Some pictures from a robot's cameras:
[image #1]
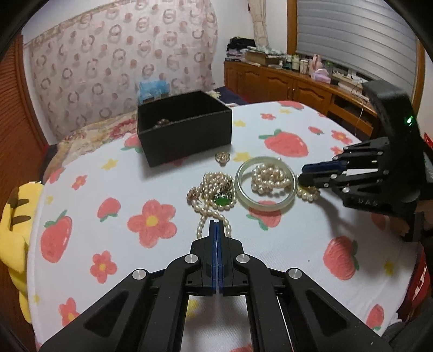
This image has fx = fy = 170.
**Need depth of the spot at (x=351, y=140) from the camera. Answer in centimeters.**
27.4 cm.

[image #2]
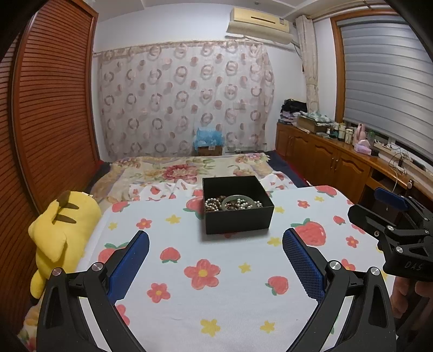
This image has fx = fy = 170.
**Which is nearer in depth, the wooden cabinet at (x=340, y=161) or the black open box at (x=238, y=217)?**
The nearer one is the black open box.

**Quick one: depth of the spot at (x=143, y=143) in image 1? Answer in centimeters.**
Approximately 18.8 cm.

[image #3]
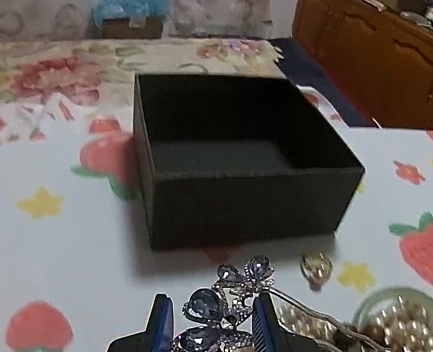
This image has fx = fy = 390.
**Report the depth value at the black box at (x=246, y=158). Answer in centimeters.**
Approximately 31.4 cm.

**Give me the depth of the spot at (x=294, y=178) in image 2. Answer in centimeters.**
That's 109.7 cm.

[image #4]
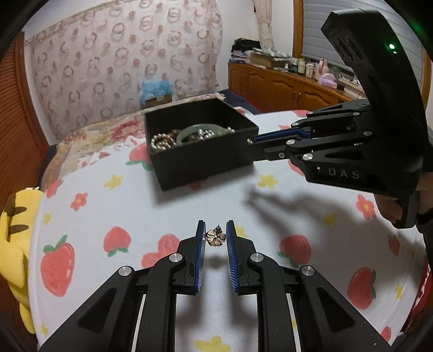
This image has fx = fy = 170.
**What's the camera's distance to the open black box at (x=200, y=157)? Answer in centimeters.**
The open black box at (x=200, y=157) sits about 18.1 cm away.

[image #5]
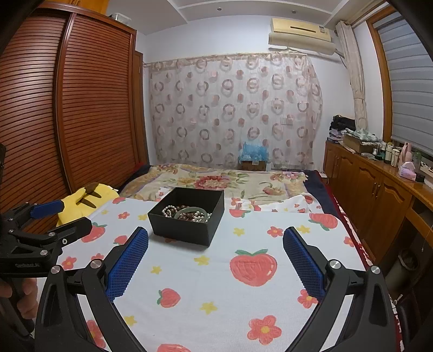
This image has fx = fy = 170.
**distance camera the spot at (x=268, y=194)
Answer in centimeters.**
108.7 cm or so.

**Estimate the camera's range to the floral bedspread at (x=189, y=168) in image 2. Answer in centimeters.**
Somewhere near 126.8 cm.

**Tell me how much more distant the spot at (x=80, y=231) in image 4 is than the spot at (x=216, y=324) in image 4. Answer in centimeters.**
Roughly 5.3 cm.

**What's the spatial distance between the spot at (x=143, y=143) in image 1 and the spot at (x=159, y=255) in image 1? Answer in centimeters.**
Roughly 13.3 cm in a straight line.

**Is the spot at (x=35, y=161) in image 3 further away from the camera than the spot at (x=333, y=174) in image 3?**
yes

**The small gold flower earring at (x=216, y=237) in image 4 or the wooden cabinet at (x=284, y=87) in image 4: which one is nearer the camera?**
Going with the small gold flower earring.

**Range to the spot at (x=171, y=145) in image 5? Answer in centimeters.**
Around 228.5 cm.

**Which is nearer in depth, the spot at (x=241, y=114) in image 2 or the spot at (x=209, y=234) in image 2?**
The spot at (x=209, y=234) in image 2 is the nearer one.

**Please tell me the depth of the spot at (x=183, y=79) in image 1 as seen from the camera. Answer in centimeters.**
The depth is 174.0 cm.

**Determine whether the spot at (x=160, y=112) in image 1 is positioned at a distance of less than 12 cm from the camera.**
no

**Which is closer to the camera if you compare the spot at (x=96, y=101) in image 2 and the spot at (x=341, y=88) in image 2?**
Closer: the spot at (x=341, y=88) in image 2

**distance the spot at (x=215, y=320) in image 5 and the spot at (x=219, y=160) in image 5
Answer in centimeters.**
It comes to 213.8 cm.

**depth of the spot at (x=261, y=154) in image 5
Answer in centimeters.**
The camera is 201.2 cm from the spot at (x=261, y=154) in image 5.

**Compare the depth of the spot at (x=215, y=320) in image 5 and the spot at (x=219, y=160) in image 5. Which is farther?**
The spot at (x=219, y=160) in image 5 is further away.

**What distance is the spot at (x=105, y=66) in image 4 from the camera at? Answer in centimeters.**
Somewhere near 114.0 cm.

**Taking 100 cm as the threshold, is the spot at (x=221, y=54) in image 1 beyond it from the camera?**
yes

